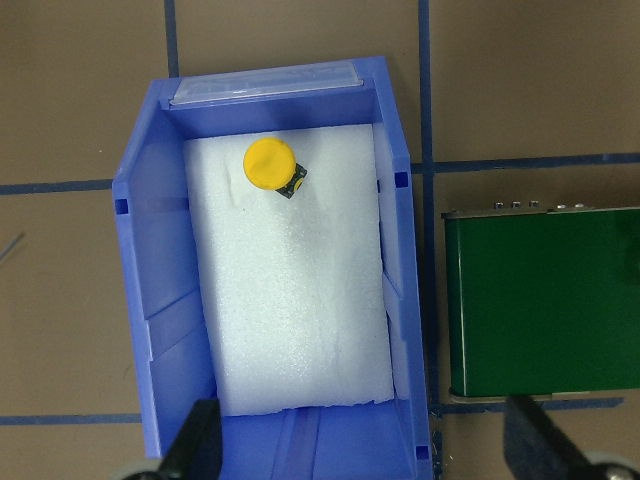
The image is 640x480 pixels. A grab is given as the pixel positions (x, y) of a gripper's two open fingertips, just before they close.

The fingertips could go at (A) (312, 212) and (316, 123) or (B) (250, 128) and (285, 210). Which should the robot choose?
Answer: B

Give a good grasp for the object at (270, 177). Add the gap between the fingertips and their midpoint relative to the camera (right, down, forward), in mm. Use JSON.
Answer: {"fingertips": [[252, 198], [296, 135]], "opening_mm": 61, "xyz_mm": [-38, -59, 366]}

